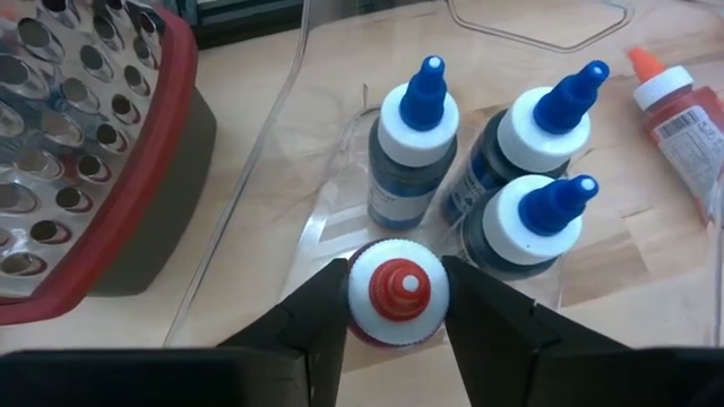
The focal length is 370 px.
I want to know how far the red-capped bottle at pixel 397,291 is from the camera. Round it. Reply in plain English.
The camera is separated from the red-capped bottle at pixel 397,291 by 9 cm.
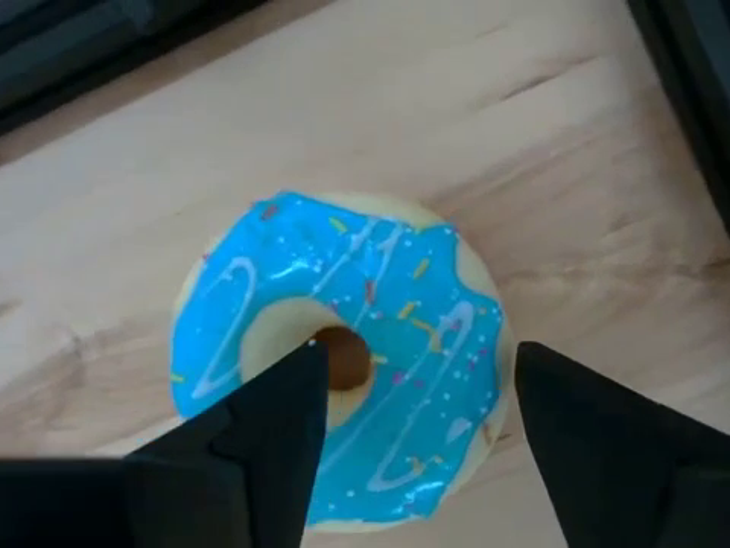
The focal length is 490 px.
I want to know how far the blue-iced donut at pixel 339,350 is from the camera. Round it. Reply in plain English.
The camera is separated from the blue-iced donut at pixel 339,350 by 12 cm.
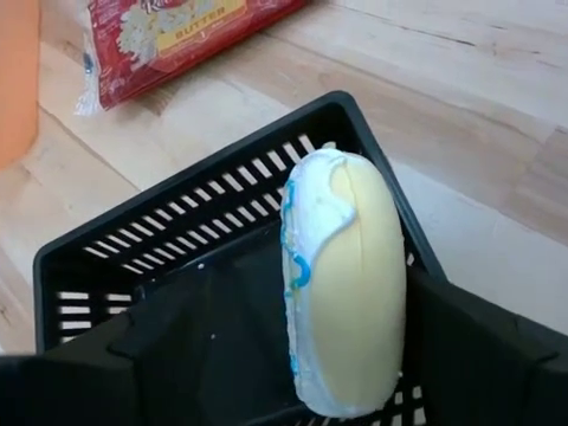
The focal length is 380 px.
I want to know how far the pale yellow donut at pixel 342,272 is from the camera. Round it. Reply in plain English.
The camera is separated from the pale yellow donut at pixel 342,272 by 9 cm.
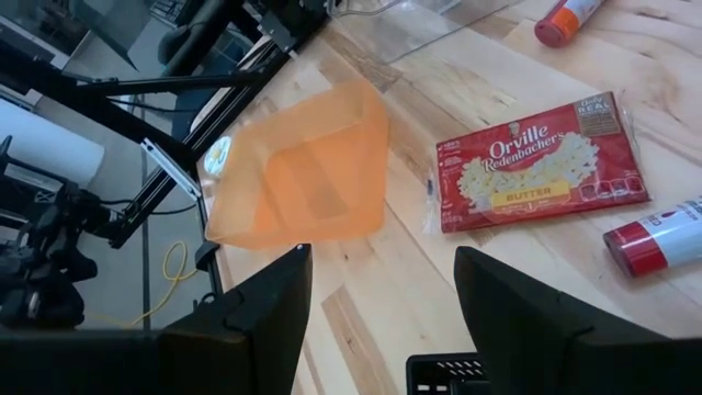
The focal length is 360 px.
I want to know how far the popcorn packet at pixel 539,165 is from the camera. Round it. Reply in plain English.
The camera is separated from the popcorn packet at pixel 539,165 by 32 cm.
